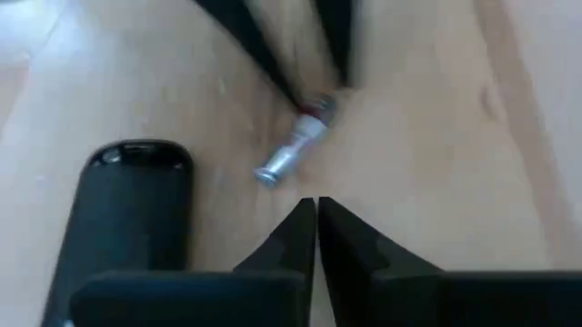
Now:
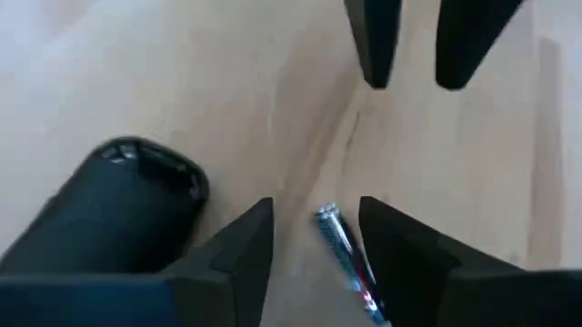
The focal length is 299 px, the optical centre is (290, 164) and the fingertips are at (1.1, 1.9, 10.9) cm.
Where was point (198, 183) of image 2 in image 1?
[180, 158]
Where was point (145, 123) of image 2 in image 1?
[117, 128]
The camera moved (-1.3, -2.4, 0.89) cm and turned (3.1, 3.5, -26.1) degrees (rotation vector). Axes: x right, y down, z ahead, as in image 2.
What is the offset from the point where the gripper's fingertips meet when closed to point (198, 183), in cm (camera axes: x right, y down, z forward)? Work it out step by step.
Match in image 1: (180, 158)
Lens distortion: small
Without the rotation = (180, 158) rotated by (-3.1, -3.5, 26.1) degrees = (171, 121)
Shift in y = 121 - 183 = -62 px
Pixels from centre = 121 - 164 = -43 px
Depth = (focal length * move down - pixels from centre * move ahead) / shift = (299 * (-2.4) - (-43) * 0.89) / (-62) = (-717.6 - (-38.27)) / (-62) = -679.33 / (-62) = 11.0 cm
Right of the camera = (x - centre x) * depth / focal length = (198 - 290) * 11.0 / 299 = -3.4 cm
Down from the camera = (y - centre y) * depth / focal length = (183 - 164) * 11.0 / 299 = 0.7 cm
From the fingertips = (right, down, depth) - fingertips = (-3.4, 0.7, 11.0) - (1.1, 1.9, 10.9) = (-4.5, -1.2, 0.1) cm
Between the fingers? maybe
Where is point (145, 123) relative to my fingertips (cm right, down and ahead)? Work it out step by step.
Match in image 1: (117, 128)
Lens distortion: small
Without the rotation = (117, 128) rotated by (-3.1, -3.5, 26.1) degrees = (126, 65)
Shift in y = 65 - 123 = -58 px
Pixels from centre = 65 - 164 = -99 px
Depth = (focal length * move down - pixels from centre * move ahead) / shift = (299 * (-2.4) - (-99) * 0.89) / (-58) = (-717.6 - (-88.11)) / (-58) = -629.49 / (-58) = 10.9 cm
Right of the camera = (x - centre x) * depth / focal length = (145 - 290) * 10.9 / 299 = -5.3 cm
Down from the camera = (y - centre y) * depth / focal length = (123 - 164) * 10.9 / 299 = -1.5 cm
From the fingertips = (right, down, depth) - fingertips = (-5.3, -1.5, 10.9) - (1.1, 1.9, 10.9) = (-6.4, -3.4, 0.0) cm
Between the fingers? no
